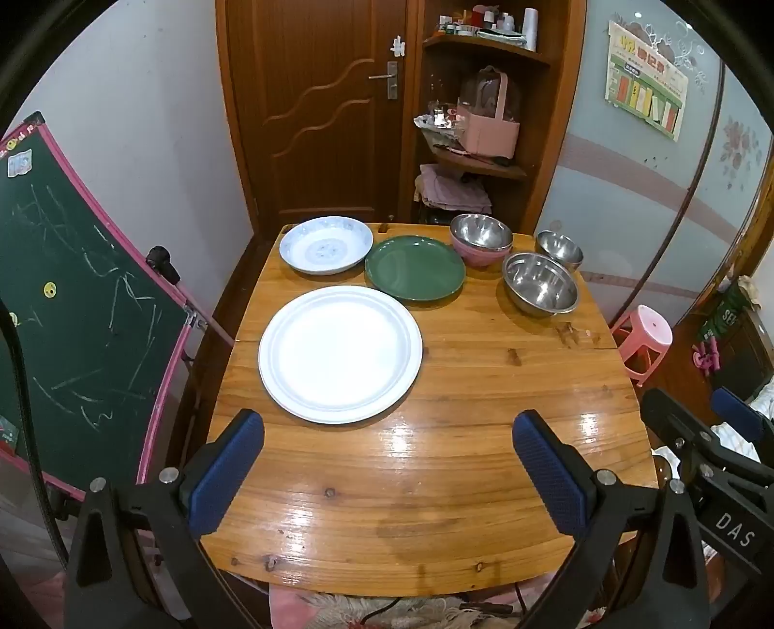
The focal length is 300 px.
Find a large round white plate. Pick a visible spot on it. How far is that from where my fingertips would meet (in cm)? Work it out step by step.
Where the fingertips would meet: at (384, 406), depth: about 13.1 cm
Large round white plate: at (340, 353), depth: about 42.1 cm
Ahead = object depth - fingertip depth = 42.1 - 13.1 = 29.0 cm
Right of the fingertips: about -6.3 cm
Down from the fingertips: about 0.1 cm
Total distance = sqrt(ahead^2 + right^2 + down^2) = sqrt(29.0^2 + (-6.3)^2 + 0.1^2) = 29.7 cm
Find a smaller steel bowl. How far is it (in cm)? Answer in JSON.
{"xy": [560, 246], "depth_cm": 54.1}
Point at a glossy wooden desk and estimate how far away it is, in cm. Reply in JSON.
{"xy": [436, 484], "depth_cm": 31.2}
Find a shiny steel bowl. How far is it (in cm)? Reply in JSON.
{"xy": [482, 232], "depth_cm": 54.5}
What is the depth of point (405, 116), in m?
1.122
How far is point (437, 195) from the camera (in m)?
1.107
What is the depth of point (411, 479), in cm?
31.6
